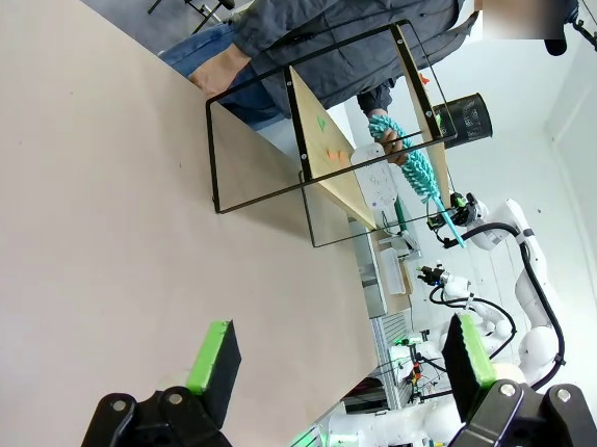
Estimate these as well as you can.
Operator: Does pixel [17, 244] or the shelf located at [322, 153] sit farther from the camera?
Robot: It's the shelf located at [322, 153].
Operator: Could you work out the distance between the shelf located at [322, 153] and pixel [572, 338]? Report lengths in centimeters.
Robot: 363.0 cm or so.
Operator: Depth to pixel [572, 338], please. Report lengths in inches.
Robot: Roughly 110.9 in from the viewpoint.
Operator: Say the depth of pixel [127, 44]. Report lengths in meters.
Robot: Roughly 0.446 m.
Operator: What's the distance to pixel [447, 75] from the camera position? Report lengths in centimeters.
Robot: It's roughly 240.5 cm from the lens.
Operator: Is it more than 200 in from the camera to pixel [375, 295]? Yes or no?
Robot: no
